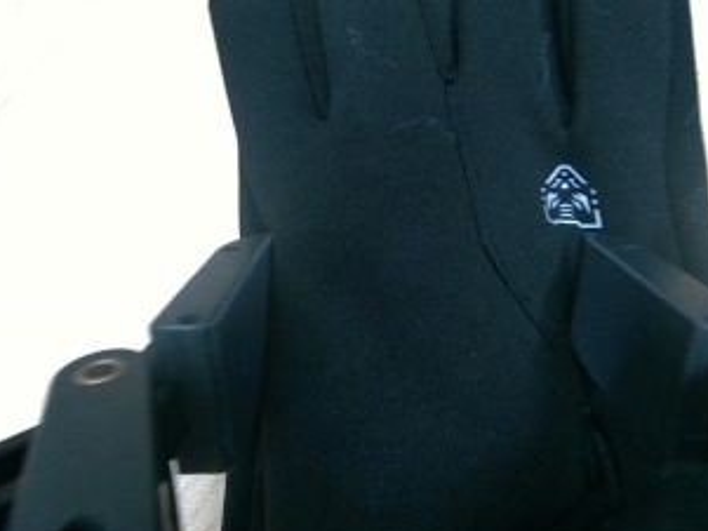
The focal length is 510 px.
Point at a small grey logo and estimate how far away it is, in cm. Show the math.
Pixel: (570, 203)
Edges: (542, 196), (596, 196)
Size in the image = 596 - 542 = 54 px
Physical size ≈ 1.1 cm
Distance from the camera = focal length × physical size / size in the image = 510 × 1.1 / 54 = 10.4 cm
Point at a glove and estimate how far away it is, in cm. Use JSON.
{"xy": [466, 130], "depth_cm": 10.8}
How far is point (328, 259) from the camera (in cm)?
10.0
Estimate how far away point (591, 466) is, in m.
0.092
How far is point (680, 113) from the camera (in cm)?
11.5
